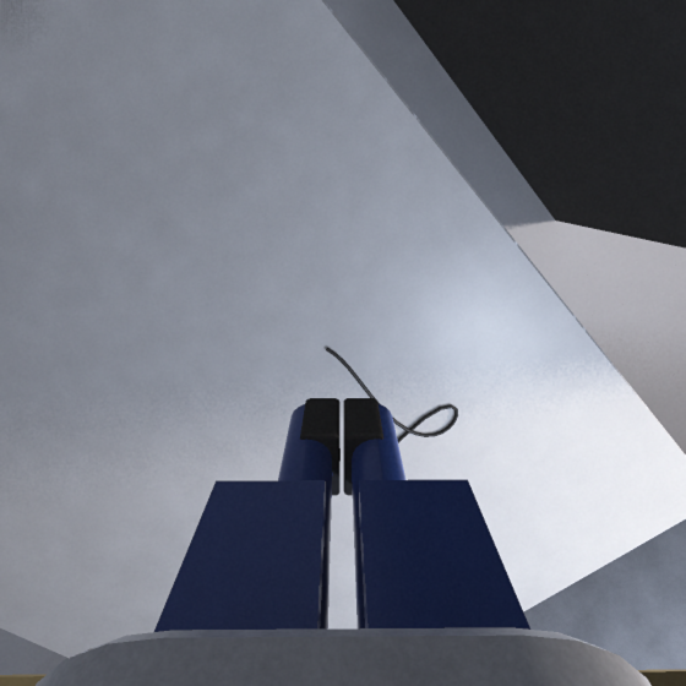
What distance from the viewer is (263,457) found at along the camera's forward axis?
0.427 m

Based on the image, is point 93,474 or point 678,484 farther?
point 678,484

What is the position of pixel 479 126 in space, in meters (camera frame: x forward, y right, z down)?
(1.121, 0.390, -0.617)

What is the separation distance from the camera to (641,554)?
590 millimetres

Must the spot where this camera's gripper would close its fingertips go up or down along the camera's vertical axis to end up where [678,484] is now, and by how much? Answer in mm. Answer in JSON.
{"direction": "down", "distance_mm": 139}

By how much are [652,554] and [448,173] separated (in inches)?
25.17

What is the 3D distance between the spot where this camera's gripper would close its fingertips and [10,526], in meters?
0.540

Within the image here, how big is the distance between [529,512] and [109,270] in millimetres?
520

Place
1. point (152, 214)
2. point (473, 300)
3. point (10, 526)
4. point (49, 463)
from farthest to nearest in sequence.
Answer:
point (10, 526)
point (49, 463)
point (473, 300)
point (152, 214)

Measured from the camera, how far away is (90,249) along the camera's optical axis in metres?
0.335

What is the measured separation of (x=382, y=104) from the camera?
29.8cm

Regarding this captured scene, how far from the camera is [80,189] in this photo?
316 millimetres

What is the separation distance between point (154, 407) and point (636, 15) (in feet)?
2.430

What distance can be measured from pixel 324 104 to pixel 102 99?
165 millimetres

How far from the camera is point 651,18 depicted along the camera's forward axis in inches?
18.95

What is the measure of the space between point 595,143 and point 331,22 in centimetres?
71.4

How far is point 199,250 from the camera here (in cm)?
33.8

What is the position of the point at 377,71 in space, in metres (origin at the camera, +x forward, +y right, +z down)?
(0.290, 0.026, -0.200)

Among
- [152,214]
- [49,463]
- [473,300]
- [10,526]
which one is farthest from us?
[10,526]

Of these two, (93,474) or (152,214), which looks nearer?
(152,214)

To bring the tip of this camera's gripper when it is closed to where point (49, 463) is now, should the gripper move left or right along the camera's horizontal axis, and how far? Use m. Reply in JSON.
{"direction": "left", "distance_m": 0.315}

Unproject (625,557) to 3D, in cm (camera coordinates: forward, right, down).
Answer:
(60.2, 43.3, 32.9)

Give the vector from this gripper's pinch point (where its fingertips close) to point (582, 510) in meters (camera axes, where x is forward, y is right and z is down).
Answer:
(0.346, 0.288, 0.174)

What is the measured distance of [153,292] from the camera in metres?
0.351

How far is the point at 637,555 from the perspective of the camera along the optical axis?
59.3 centimetres

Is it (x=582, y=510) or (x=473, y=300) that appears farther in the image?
(x=582, y=510)

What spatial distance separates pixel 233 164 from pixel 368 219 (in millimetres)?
116
